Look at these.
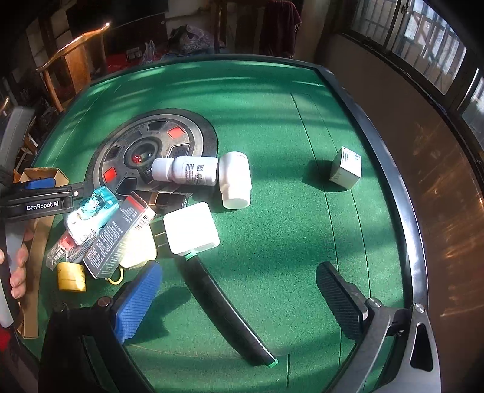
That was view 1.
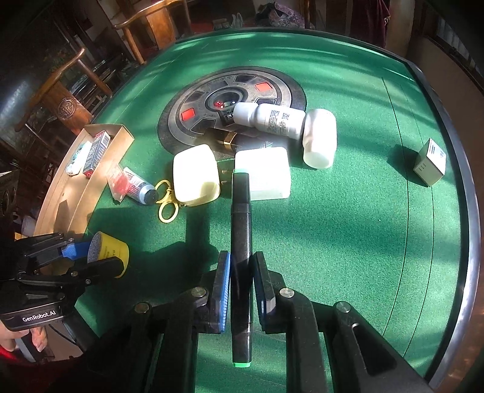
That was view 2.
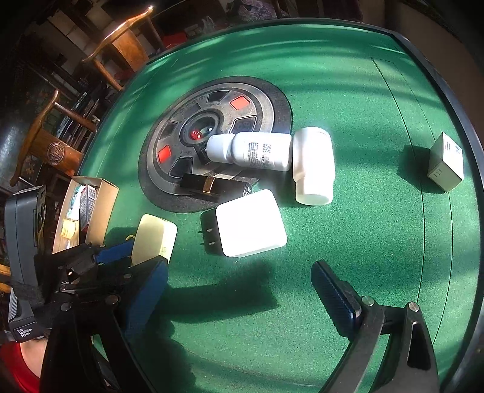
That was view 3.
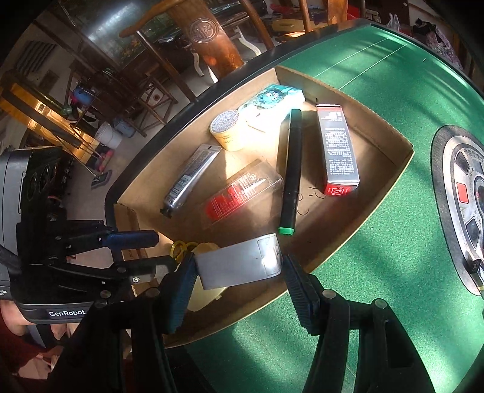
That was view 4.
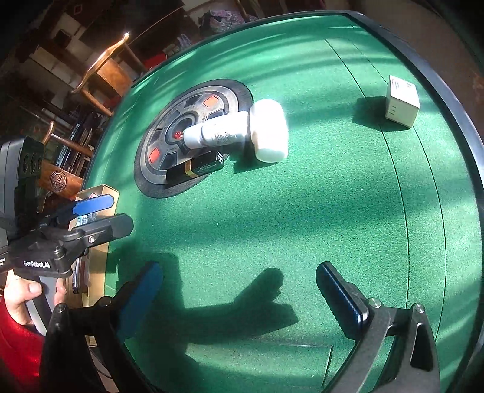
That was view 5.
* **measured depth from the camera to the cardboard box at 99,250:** 24.3 cm.
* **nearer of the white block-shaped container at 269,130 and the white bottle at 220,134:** The white block-shaped container.
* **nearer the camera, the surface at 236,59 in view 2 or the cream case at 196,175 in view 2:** The cream case at 196,175 in view 2.
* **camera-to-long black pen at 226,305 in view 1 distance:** 16.0 cm.
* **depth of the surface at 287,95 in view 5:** 19.8 cm.
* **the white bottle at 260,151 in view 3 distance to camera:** 15.0 cm.
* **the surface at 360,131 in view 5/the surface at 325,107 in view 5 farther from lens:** The surface at 325,107 in view 5.
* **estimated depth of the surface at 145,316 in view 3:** 7.2 cm.
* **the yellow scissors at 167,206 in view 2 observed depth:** 20.0 cm.
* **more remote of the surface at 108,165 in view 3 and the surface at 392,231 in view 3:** The surface at 108,165 in view 3.
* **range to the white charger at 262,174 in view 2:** 16.2 cm.
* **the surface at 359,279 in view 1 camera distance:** 18.2 cm.
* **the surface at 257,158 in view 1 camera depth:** 25.1 cm.
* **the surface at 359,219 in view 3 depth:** 13.5 cm.
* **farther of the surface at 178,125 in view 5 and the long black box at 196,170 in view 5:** The surface at 178,125 in view 5.
